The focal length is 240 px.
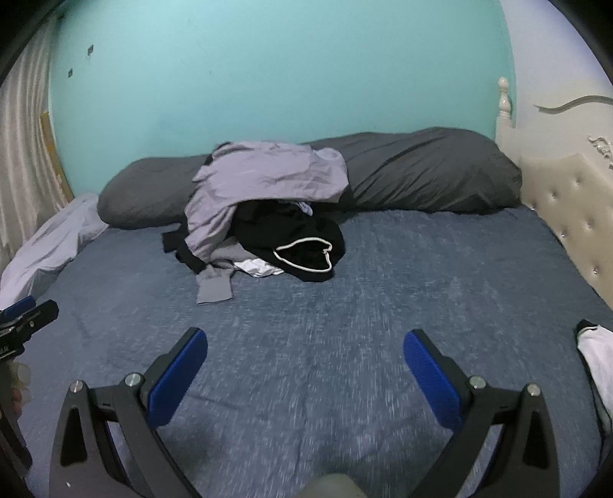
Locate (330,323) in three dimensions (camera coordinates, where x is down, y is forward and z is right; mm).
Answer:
(106, 407, 46)

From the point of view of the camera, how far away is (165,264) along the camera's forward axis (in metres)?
0.595

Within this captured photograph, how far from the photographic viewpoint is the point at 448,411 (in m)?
0.063

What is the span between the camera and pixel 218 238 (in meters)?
0.523

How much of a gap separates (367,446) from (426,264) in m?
0.410

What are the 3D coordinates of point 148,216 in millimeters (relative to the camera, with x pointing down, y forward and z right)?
(-179, 746, -604)

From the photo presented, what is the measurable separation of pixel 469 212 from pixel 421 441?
2.365ft

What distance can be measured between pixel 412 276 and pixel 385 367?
0.750 ft

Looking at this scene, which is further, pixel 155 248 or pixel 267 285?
pixel 155 248

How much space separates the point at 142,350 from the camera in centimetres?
36.2

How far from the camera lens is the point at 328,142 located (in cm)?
77.9

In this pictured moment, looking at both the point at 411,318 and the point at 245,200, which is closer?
the point at 411,318

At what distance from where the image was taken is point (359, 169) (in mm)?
664

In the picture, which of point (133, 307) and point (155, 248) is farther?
point (155, 248)

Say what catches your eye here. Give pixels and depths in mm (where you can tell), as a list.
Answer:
- lilac-grey shirt (264,188): 538 mm
- folded white garment (598,356)
- blue bedspread (383,307): 420 mm
- cream tufted headboard (567,215)

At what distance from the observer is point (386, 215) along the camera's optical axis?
0.691 m

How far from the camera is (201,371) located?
33.7cm

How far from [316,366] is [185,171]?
824 mm
